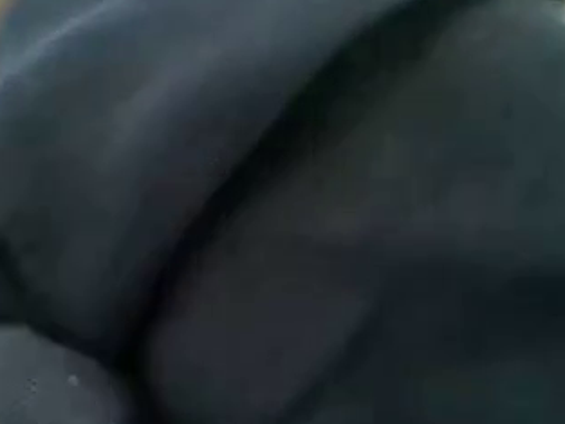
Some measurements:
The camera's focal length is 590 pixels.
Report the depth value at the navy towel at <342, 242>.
It's roughly 0.068 meters from the lens.
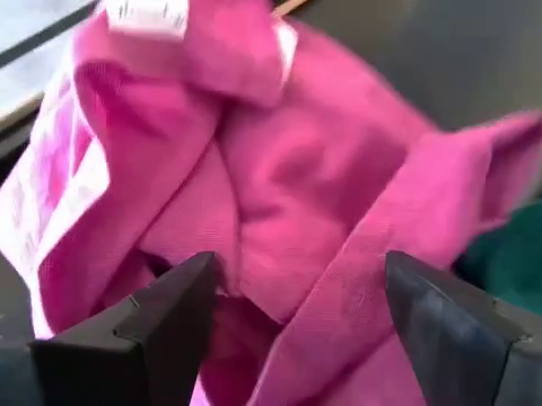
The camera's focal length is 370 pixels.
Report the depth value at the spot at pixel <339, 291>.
It's roughly 0.103 meters from the lens.
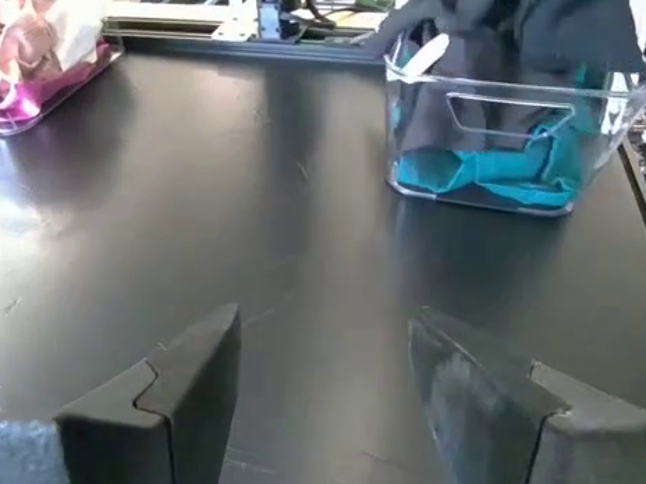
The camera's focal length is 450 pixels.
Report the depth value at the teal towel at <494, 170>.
It's roughly 0.336 meters from the lens.
